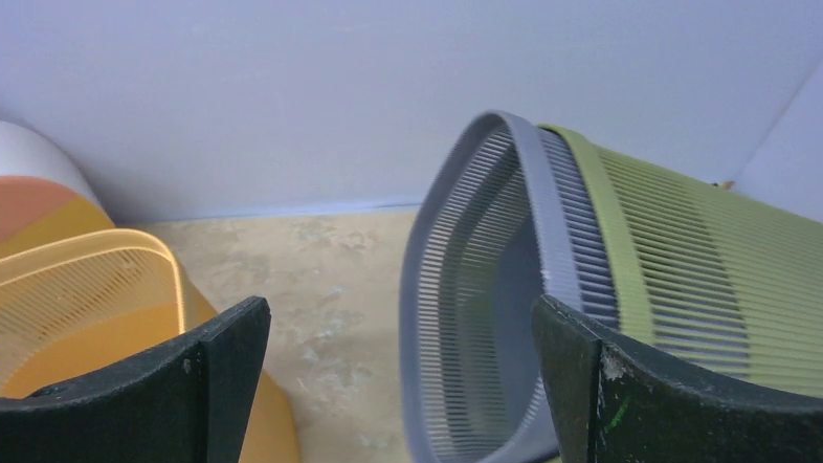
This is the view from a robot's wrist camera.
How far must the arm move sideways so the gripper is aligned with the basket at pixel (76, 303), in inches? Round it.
left: 11
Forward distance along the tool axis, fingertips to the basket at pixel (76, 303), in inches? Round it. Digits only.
5
